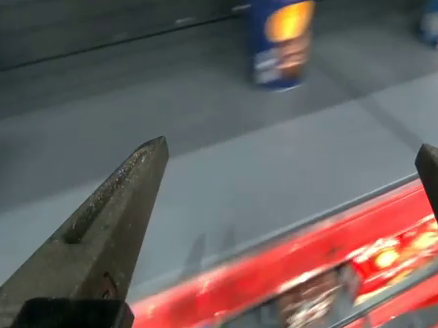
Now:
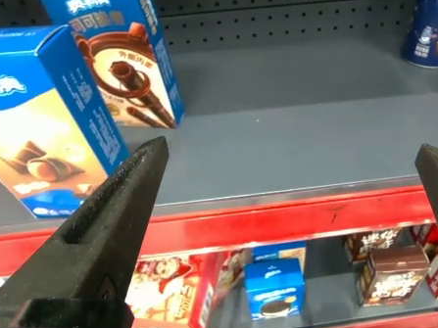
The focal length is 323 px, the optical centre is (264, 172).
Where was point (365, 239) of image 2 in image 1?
hidden
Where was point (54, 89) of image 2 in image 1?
out of view
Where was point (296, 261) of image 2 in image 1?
hidden
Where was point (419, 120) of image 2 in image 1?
[272, 160]
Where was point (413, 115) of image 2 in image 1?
[266, 154]
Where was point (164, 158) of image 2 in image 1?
on the gripper
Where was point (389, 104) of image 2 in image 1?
[239, 145]
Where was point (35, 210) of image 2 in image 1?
out of view
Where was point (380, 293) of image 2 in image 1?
[300, 320]
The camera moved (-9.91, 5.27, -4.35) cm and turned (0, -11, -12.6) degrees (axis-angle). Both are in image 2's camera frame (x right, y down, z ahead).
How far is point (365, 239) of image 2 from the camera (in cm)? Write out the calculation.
Same point in image 1: hidden, so can't triangulate
Depth by eye ~ 59.5 cm
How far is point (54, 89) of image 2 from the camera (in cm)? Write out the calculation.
Same point in image 1: out of view, so can't triangulate
Depth by eye ~ 18.6 cm
